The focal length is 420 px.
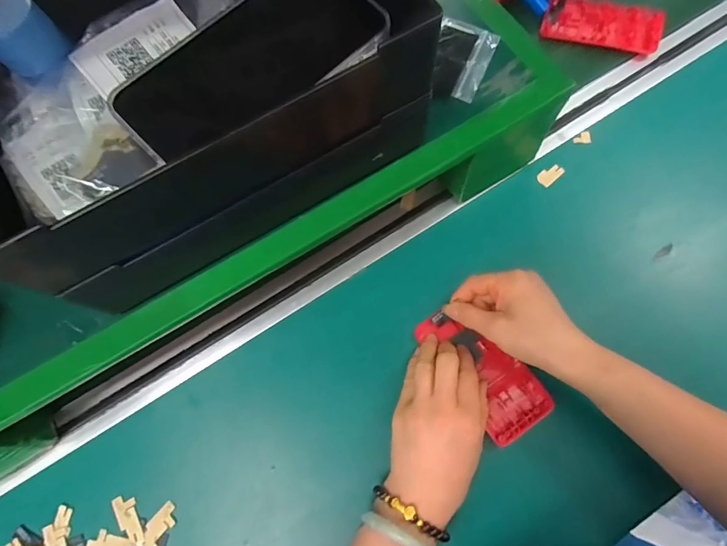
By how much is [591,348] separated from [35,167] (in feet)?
1.239

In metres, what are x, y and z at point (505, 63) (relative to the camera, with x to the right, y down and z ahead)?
(0.115, -0.167, 0.336)

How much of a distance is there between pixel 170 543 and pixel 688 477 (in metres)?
0.399

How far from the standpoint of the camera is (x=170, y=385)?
370mm

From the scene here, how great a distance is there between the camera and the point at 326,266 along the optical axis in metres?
0.410

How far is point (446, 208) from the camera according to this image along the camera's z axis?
0.415 metres

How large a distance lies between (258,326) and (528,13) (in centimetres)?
45.6

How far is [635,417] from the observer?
293 mm

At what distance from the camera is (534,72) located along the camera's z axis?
1.088 ft

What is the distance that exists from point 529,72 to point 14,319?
0.418 metres

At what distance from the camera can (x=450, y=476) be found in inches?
11.65

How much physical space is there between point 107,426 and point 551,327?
37.9 centimetres

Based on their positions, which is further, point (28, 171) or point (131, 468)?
point (131, 468)

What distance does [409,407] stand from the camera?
0.321 m

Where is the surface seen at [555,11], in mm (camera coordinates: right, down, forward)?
(220, -295, 478)

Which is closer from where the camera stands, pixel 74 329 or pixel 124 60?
pixel 124 60

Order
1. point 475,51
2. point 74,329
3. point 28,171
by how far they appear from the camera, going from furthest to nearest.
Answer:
point 475,51 > point 74,329 > point 28,171

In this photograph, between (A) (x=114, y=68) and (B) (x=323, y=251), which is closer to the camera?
(A) (x=114, y=68)

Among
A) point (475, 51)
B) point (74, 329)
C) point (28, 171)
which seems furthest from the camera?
point (475, 51)

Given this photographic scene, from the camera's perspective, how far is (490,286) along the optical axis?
0.340 meters

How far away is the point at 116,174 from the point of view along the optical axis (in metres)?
0.233

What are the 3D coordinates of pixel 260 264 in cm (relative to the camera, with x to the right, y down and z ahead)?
(-7.6, -0.6, 31.3)

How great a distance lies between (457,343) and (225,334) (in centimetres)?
21.4
